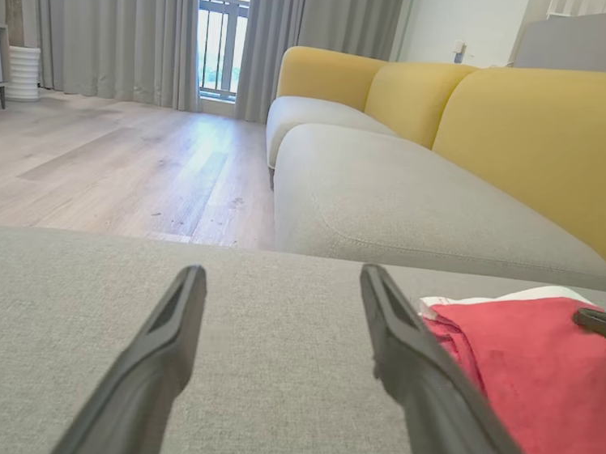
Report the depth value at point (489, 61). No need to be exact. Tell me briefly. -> Close to 1.9 m.
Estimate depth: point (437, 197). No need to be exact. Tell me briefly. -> 0.8 m.
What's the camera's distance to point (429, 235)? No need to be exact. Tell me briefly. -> Point (429, 235) sits about 0.6 m away.
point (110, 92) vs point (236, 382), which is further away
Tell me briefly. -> Point (110, 92) is further away.
